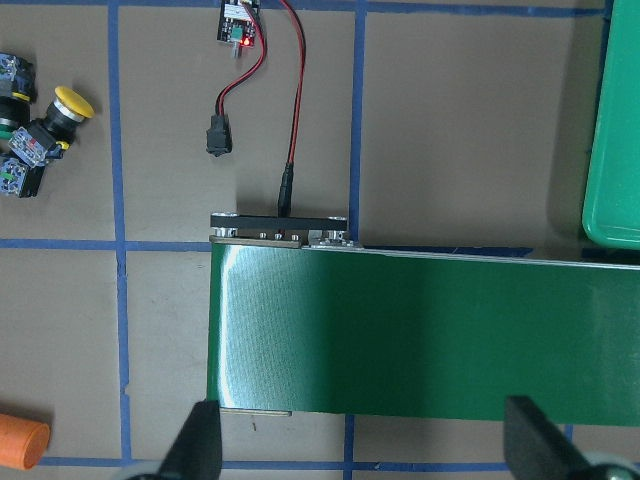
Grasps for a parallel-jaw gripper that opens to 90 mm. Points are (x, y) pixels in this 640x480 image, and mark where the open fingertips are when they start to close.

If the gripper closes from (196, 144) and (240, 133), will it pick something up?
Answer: Yes

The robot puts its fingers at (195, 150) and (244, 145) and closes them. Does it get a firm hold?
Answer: Yes

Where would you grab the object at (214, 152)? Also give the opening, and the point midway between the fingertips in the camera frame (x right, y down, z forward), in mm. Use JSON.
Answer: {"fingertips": [[197, 139], [239, 132]], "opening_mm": 43, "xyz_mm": [-103, -105, 458]}

